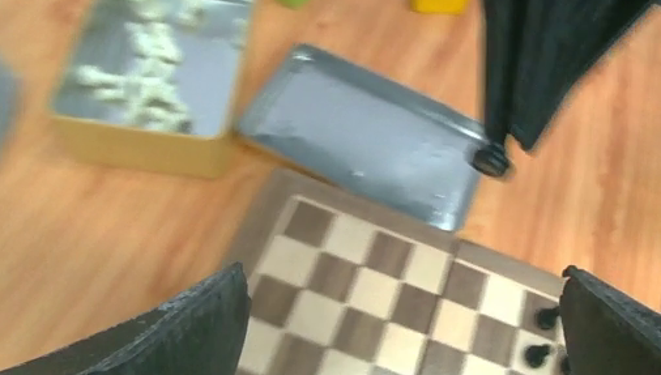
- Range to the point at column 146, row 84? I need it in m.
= 0.458
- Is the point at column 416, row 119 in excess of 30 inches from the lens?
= Nope
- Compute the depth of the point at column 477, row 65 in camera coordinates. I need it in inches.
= 21.3
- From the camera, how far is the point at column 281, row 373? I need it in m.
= 0.346
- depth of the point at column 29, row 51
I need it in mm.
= 479
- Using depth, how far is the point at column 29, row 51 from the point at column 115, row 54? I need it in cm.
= 6.2
